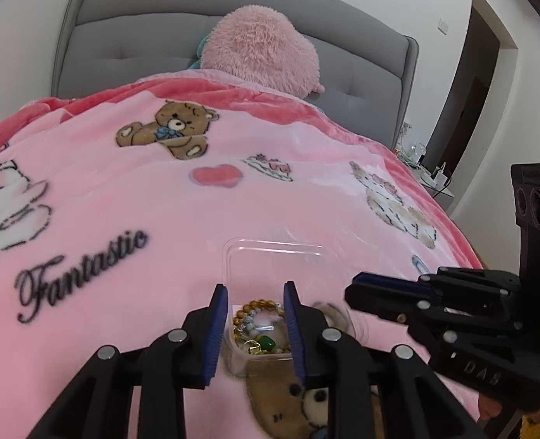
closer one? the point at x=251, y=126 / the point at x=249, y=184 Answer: The point at x=249, y=184
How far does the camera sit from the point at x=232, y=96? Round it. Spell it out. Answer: Fifty-five centimetres
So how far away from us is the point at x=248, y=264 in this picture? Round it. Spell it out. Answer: Twenty-five centimetres
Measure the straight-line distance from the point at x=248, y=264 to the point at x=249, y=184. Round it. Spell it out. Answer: Fifteen centimetres
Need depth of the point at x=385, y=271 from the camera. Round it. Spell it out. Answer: Twenty-nine centimetres
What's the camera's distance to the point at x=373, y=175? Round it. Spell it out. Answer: Fifty-nine centimetres
